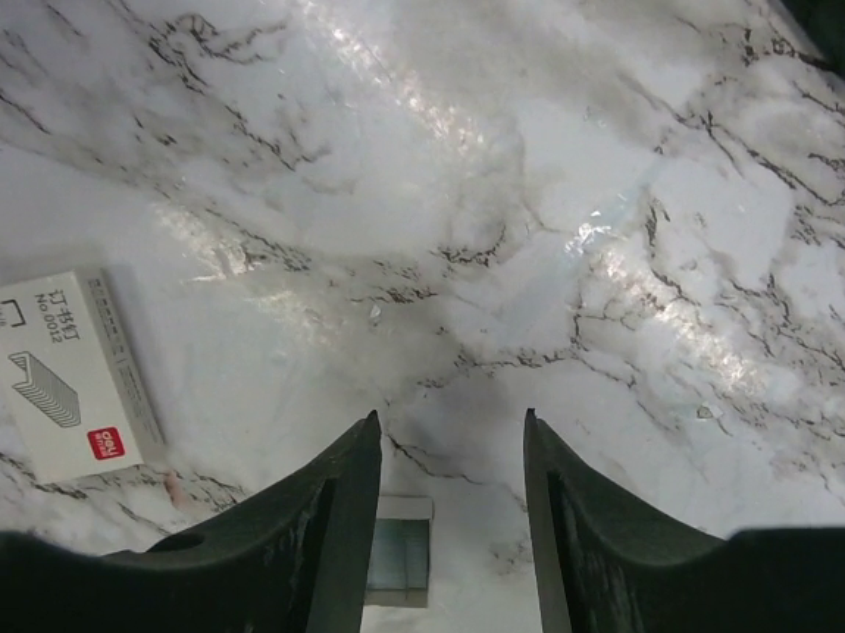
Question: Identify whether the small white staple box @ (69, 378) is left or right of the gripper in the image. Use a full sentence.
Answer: To center on the small white staple box, the arm must translate left.

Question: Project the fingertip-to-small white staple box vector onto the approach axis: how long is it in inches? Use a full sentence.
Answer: To be level with the small white staple box, the gripper must still advance 0.5 in.

